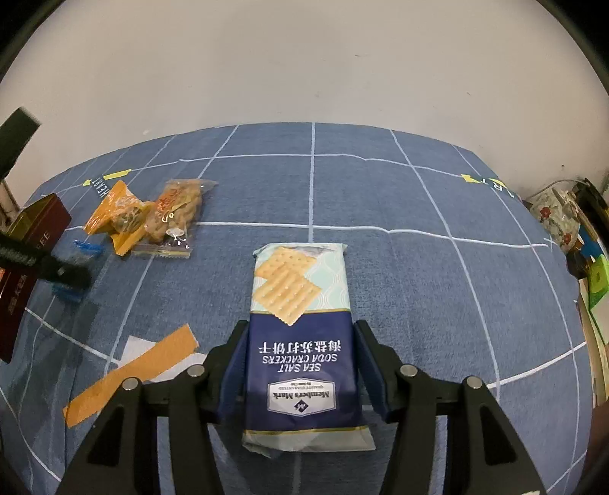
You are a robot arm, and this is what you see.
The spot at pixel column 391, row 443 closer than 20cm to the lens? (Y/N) Y.
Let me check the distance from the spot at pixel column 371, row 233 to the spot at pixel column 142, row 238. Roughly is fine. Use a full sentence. A string stretched from the spot at pixel column 371, row 233 to the spot at pixel column 142, row 238 would measure 19cm.
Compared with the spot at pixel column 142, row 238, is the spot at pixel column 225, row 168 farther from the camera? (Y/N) Y.
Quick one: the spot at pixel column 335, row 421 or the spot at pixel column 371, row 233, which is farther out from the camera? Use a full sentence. Of the spot at pixel column 371, row 233 and the spot at pixel column 335, row 421, the one sitting further away is the spot at pixel column 371, row 233.
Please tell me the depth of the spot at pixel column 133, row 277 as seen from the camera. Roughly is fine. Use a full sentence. The distance from the camera to the spot at pixel column 133, row 277 is 15cm.
